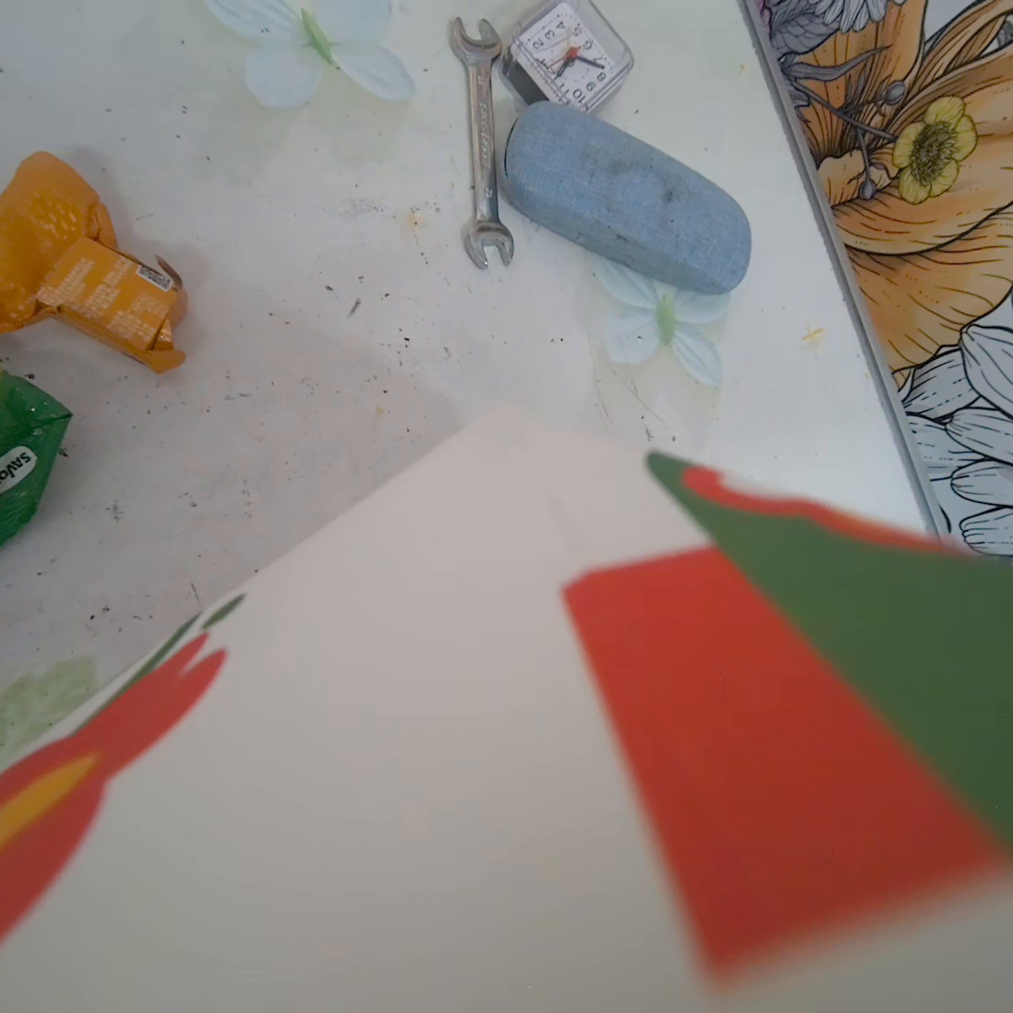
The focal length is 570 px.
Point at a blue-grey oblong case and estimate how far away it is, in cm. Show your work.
Location: (590, 181)
Edge pixels: (507, 141), (748, 261)
Size in the image = √((748 - 507)² + (261 - 141)²) = 269 px
Actual size ≈ 15.8 cm
Distance from the camera = focal length · actual size / size in the image = 570 · 15.8 / 269 = 33.5 cm
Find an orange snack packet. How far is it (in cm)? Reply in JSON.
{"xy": [33, 265], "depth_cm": 22.1}
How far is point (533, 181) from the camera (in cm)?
30.6
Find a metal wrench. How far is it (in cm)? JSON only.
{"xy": [478, 51], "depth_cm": 33.7}
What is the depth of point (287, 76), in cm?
29.3
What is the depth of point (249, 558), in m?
0.242
